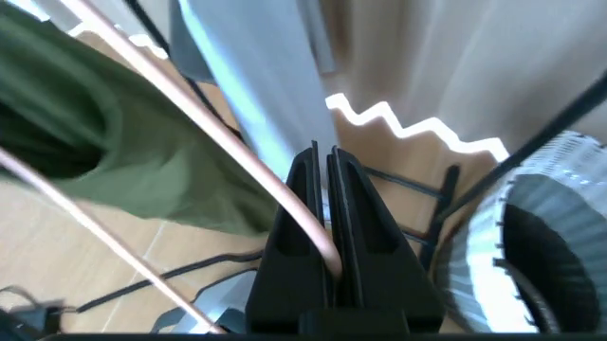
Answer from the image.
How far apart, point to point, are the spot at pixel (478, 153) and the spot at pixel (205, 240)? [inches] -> 39.2 in
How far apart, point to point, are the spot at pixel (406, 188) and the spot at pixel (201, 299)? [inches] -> 28.3 in
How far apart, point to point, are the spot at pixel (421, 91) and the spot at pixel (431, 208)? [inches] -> 15.1 in
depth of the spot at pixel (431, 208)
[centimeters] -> 101.6 cm
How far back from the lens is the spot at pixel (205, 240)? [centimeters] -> 111.5 cm
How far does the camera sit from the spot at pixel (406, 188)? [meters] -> 1.046 m
